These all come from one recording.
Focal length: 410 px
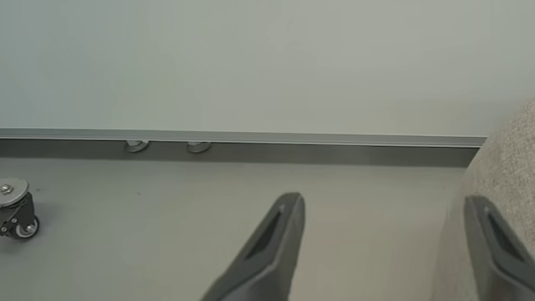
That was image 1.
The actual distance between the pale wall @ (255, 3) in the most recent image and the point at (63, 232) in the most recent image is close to 42.0 cm.
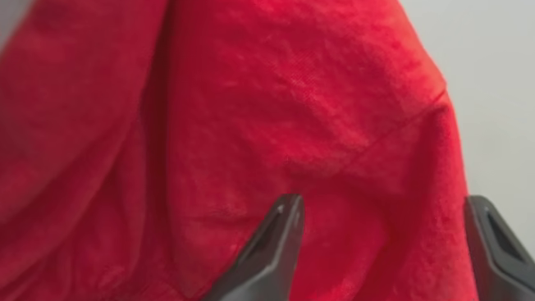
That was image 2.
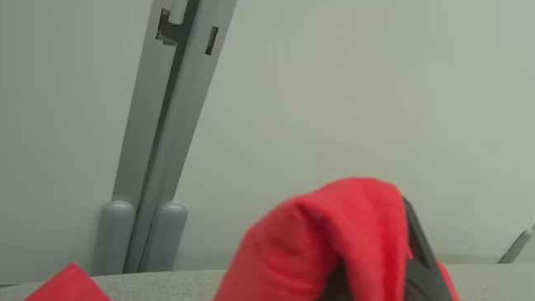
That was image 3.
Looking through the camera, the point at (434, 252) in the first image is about 48.2 cm away.
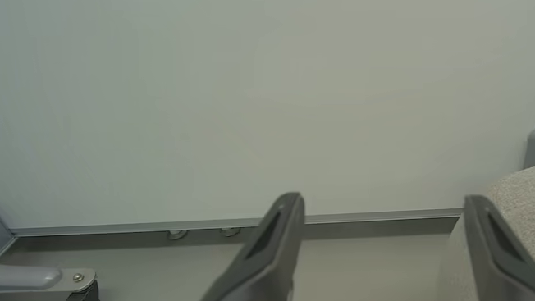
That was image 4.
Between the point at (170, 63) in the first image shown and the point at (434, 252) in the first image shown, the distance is 41.7 cm.
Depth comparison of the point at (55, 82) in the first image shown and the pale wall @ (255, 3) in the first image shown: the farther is the point at (55, 82) in the first image shown.
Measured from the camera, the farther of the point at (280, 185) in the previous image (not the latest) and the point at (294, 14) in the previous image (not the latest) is the point at (280, 185) in the previous image (not the latest).
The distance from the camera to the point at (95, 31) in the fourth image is 60.5 cm.
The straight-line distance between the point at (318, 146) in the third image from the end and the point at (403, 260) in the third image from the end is 4.8 cm.
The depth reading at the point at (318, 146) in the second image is 11.6 cm.
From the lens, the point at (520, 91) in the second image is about 46.6 cm away.
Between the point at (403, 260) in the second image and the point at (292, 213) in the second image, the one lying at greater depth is the point at (403, 260) in the second image.
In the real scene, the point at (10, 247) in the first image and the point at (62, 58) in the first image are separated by 27.0 cm, point to point.
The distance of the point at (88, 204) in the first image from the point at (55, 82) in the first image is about 17.9 cm.
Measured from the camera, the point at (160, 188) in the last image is 73.7 cm away.
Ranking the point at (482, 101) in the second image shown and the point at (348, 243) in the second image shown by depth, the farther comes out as the point at (482, 101) in the second image shown.
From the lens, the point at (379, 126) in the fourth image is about 59.2 cm away.
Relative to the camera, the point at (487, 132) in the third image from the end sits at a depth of 52.2 cm.
